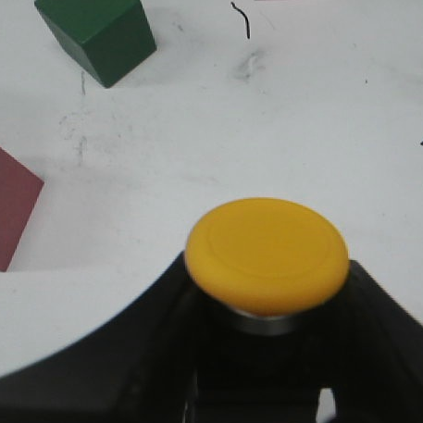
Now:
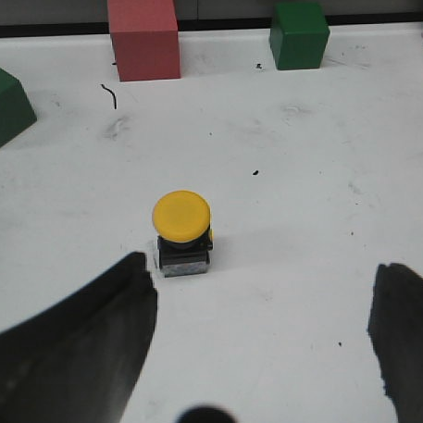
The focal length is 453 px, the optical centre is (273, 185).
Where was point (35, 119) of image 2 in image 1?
[155, 48]
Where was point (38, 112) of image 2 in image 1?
[158, 38]
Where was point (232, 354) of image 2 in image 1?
hidden
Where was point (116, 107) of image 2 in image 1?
[249, 37]
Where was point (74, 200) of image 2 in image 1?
[200, 160]
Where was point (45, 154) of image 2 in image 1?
[167, 95]
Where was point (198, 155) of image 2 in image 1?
[350, 110]
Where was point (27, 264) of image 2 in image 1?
[148, 238]
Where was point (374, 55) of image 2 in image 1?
out of view
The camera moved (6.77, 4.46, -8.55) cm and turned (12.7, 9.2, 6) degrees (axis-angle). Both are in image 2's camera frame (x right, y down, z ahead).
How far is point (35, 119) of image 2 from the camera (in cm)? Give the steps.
Match in image 1: (155, 48)
Lens distortion: small
Corrected for the turn = (155, 48) rotated by (-12.7, -9.2, -6) degrees = (70, 165)
Disparity in y = 165 - 119 = 46 px
Pixels from centre = 165 - 185 = -20 px
Depth = (focal length * move down - pixels from centre * move ahead) / disparity = (453 * 4.46 - (-20) * (-8.55)) / 46 = (2020.38 - 171) / 46 = 1849.38 / 46 = 40.2 cm
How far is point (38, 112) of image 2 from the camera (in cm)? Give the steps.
Match in image 1: (158, 38)
Lens distortion: small
Corrected for the turn = (158, 38) rotated by (-12.7, -9.2, -6) degrees = (73, 155)
Disparity in y = 155 - 112 = 43 px
Pixels from centre = 155 - 185 = -30 px
Depth = (focal length * move down - pixels from centre * move ahead) / disparity = (453 * 4.46 - (-30) * (-8.55)) / 43 = (2020.38 - 256.5) / 43 = 1763.88 / 43 = 41.0 cm
